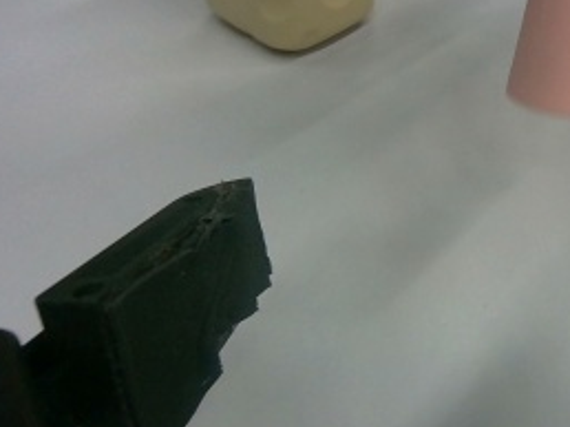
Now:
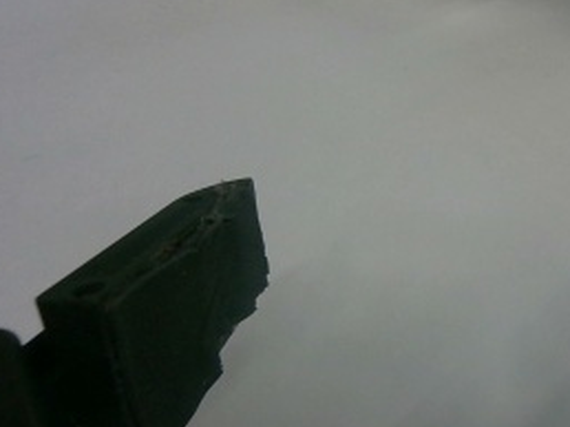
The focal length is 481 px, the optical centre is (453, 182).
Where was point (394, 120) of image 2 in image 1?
[282, 276]
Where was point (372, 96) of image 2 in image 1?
hidden
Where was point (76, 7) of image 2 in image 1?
out of view
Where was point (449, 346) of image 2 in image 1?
out of view
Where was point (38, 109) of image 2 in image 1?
out of view
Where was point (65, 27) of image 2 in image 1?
out of view
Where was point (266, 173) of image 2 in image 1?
hidden
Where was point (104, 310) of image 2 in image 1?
on the gripper
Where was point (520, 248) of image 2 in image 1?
out of view
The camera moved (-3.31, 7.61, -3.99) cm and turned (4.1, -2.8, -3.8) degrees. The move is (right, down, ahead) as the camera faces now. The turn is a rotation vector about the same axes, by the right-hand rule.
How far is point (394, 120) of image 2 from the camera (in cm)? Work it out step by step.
In image 1: (282, 276)
Lens distortion: small
Without the rotation = (282, 276) rotated by (-4.1, 2.8, 3.8) degrees = (299, 300)
Parallax in y = 300 − 120 = 180 px
Pixels from centre = 300 − 182 = 118 px
Depth = (focal length × move down − pixels from centre × move ahead) / parallax = (481 × 7.61 − 118 × (-3.99)) / 180 = (3660.41 − (-470.82)) / 180 = 4131.23 / 180 = 23.0 cm
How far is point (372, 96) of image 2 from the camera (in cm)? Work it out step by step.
In image 1: hidden, so can't triangulate
Estimated depth ≈ 24.0 cm
